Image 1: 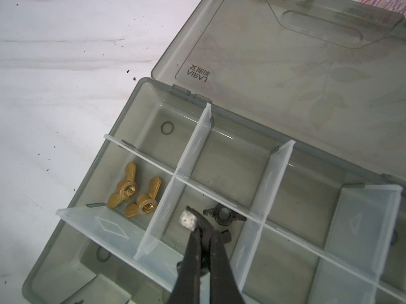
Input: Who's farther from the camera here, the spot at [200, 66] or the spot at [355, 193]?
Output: the spot at [200, 66]
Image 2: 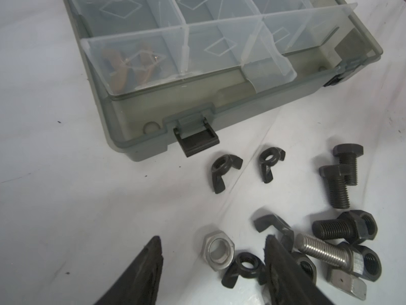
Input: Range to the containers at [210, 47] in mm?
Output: 156 millimetres
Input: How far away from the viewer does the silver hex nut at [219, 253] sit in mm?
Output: 137 millimetres
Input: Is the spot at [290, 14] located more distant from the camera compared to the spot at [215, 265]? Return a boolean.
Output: true
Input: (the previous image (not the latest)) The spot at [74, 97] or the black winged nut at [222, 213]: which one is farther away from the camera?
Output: the spot at [74, 97]
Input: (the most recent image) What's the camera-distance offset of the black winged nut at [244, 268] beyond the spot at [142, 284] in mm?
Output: 58 millimetres
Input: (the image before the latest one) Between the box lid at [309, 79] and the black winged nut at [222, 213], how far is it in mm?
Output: 173 millimetres
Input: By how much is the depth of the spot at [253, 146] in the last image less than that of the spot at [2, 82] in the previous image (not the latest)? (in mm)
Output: 67 millimetres
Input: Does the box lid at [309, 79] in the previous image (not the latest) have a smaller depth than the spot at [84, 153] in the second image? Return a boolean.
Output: false
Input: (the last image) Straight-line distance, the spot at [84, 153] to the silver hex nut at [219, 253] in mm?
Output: 135 millimetres
